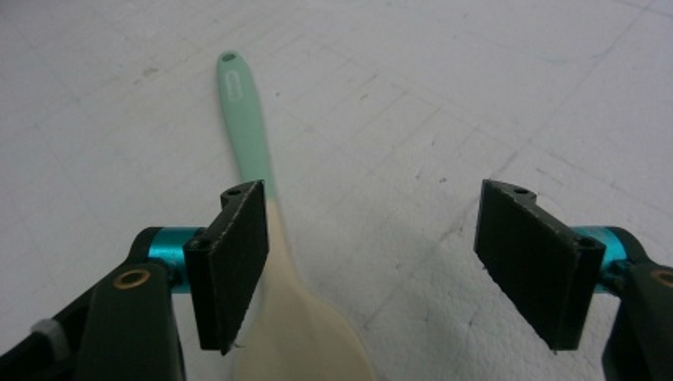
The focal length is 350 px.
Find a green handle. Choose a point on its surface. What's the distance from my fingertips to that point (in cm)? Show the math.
Where the fingertips would meet: pixel (364, 210), depth ≈ 11.2 cm
Green handle: pixel (238, 99), depth ≈ 17.8 cm
Forward = object depth - fingertip depth = 17.8 - 11.2 = 6.6 cm
Right of the fingertips ≈ -5.9 cm
Down from the fingertips ≈ -5.3 cm
Distance = √(forward² + right² + down²) = √(6.6² + (-5.9)² + (-5.3)²) = 10.3 cm
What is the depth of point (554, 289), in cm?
6.9
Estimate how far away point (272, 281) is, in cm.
12.3
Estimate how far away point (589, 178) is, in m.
0.14
